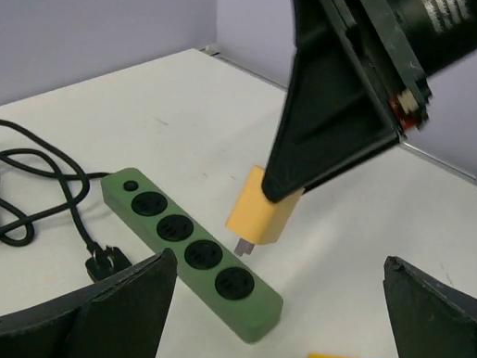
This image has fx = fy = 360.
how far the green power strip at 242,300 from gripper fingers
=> approximately 194 millimetres
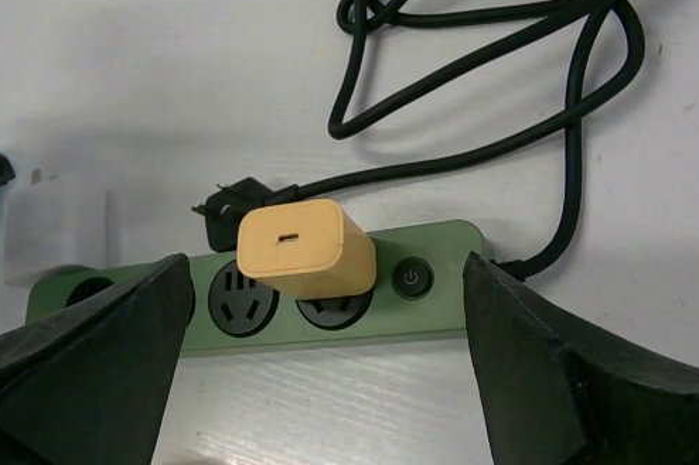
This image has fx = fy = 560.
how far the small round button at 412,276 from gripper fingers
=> approximately 89 millimetres
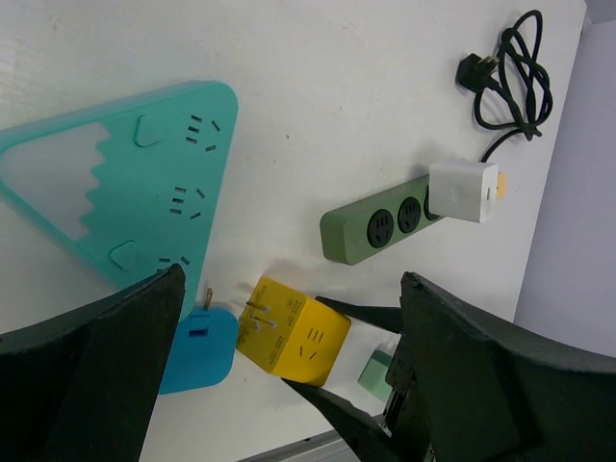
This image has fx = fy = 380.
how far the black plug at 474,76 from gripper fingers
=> approximately 393 millimetres
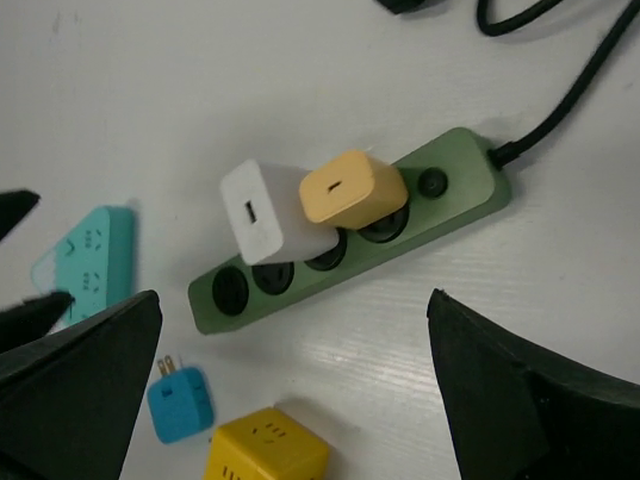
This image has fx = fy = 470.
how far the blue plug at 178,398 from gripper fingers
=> approximately 298 millimetres
